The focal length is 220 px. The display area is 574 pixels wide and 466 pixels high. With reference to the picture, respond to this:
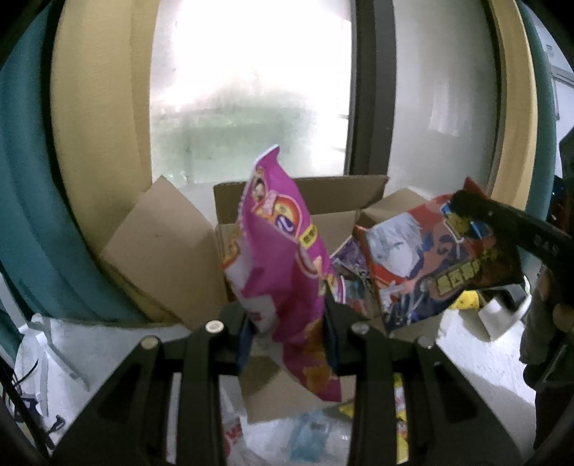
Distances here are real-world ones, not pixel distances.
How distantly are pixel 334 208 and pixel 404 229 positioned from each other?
225 millimetres

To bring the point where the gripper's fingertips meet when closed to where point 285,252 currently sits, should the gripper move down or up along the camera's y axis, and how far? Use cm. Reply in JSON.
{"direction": "up", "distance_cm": 2.7}

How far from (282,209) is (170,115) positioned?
0.296 meters

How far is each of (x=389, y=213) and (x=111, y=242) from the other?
1.307 feet

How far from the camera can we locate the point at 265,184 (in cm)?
8.5

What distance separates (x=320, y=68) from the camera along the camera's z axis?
312mm

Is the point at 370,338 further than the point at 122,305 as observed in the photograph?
No

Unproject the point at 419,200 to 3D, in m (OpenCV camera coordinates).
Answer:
(0.252, -0.057, 0.356)

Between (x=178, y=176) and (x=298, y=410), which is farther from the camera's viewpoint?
(x=178, y=176)

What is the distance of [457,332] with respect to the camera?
27.5 centimetres

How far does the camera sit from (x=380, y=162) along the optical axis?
38.1 centimetres

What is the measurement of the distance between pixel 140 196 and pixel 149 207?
1.8 centimetres

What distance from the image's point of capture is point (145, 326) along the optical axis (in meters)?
0.276

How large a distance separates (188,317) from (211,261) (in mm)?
107

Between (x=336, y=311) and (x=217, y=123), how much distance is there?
0.321 m

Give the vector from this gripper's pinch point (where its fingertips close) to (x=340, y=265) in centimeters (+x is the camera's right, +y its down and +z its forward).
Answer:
(10.3, 3.0, 27.0)

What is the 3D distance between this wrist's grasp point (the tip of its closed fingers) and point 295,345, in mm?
46

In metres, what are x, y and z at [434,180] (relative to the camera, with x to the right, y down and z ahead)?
(0.438, -0.148, 0.529)

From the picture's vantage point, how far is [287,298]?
3.14 inches

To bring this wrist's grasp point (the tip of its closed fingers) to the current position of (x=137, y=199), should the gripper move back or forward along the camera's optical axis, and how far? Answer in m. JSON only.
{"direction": "forward", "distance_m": 0.050}

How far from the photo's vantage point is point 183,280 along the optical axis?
16.2cm

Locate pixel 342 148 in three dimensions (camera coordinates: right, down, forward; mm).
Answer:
(114, -167, 413)

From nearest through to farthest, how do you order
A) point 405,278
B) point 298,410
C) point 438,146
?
1. point 405,278
2. point 298,410
3. point 438,146

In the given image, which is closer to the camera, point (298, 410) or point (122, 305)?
point (298, 410)

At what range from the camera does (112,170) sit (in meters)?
0.142

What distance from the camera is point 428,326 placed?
203 millimetres

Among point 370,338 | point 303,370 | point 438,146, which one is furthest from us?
point 438,146
